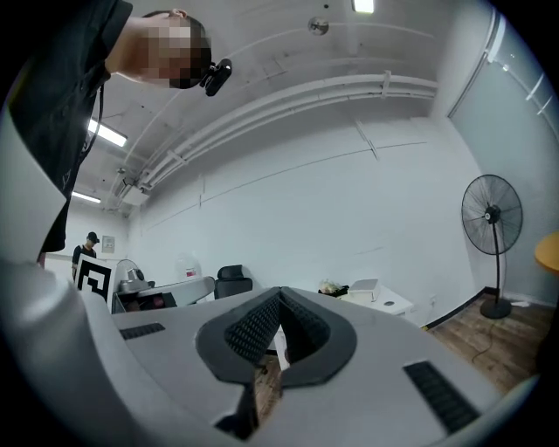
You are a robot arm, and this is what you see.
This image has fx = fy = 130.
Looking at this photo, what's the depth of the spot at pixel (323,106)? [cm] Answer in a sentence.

In this image, the depth of the spot at pixel (323,106) is roughly 161cm.

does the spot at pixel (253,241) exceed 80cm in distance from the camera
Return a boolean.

true

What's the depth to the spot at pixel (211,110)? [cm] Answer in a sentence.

The estimated depth of the spot at pixel (211,110) from the camera is 122cm.

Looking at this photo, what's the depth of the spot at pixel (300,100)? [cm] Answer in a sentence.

Seen from the camera, the spot at pixel (300,100) lies at a depth of 118cm.

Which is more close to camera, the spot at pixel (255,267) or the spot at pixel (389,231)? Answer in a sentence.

Comparing the spot at pixel (255,267) and the spot at pixel (389,231), the smaller distance from the camera belongs to the spot at pixel (389,231).

